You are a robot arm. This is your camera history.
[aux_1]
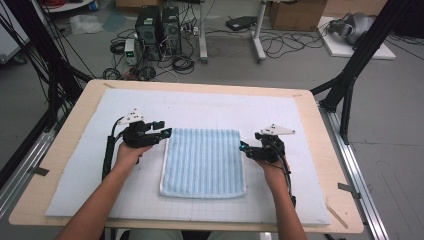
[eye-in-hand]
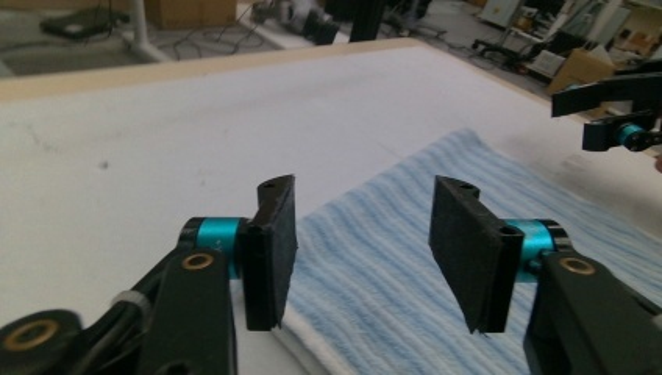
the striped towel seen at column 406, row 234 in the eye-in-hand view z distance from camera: 21.6 cm.
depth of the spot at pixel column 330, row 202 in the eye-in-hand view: 21.4 cm.
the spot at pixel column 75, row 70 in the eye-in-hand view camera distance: 146.3 cm.
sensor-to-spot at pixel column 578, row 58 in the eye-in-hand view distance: 254.8 cm.
